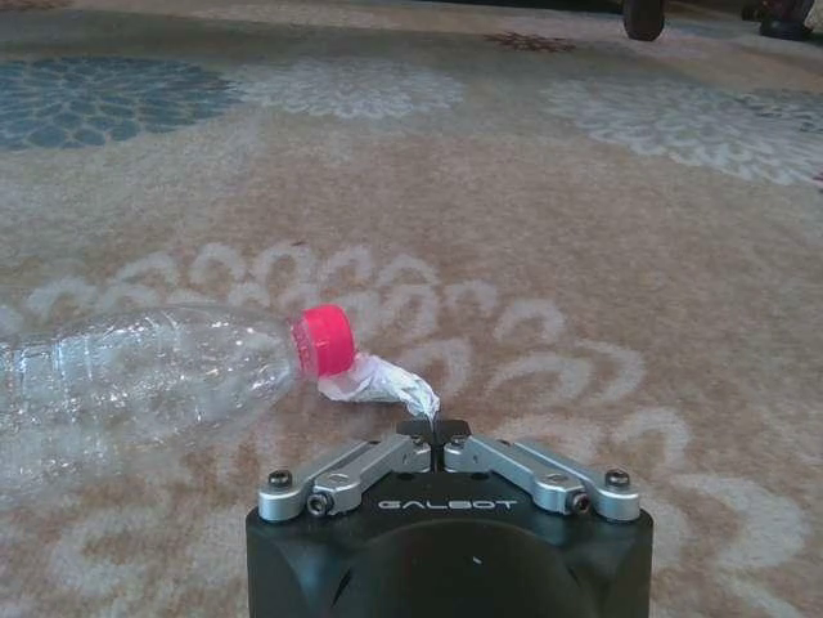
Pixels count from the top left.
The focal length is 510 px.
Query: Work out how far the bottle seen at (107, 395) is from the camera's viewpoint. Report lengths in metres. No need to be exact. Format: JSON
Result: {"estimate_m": 0.18}
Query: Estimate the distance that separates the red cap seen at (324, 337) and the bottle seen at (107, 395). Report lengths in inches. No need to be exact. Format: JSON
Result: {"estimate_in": 3}
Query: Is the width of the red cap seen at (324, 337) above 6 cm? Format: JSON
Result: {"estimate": false}
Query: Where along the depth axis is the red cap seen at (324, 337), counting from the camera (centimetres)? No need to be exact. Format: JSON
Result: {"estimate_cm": 22}
